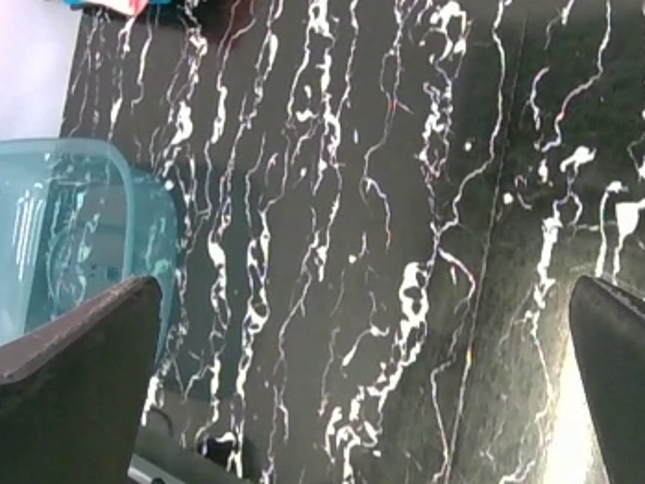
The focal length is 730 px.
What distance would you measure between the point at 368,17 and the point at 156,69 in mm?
279

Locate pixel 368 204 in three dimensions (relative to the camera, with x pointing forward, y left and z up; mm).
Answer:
(548, -36, 29)

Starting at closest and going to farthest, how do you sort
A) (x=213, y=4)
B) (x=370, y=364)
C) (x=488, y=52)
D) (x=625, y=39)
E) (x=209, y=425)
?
(x=625, y=39) → (x=488, y=52) → (x=370, y=364) → (x=209, y=425) → (x=213, y=4)

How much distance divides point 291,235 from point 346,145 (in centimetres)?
9.0

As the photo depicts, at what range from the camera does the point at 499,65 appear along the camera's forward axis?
480 millimetres

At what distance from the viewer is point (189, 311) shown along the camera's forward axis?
0.679 m

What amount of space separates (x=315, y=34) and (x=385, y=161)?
0.141 metres

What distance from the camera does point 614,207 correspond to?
42.1 cm

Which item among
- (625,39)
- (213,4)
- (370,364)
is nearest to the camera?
(625,39)

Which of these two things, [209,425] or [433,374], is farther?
[209,425]

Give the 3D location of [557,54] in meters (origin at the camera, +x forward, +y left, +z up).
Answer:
(0.453, -0.152, 0.121)

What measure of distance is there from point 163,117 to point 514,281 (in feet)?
1.383

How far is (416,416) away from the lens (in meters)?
0.505

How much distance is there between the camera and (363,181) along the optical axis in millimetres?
553

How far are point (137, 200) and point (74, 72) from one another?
270mm

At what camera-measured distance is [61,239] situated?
83.7cm

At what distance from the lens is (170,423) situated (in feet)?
2.245

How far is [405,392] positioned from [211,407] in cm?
20.9

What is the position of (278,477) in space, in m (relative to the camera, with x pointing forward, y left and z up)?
(0.588, 0.034, -0.186)

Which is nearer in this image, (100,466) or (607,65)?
(100,466)

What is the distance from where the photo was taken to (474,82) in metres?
0.493

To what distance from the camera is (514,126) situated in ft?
1.540

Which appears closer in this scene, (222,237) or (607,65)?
(607,65)
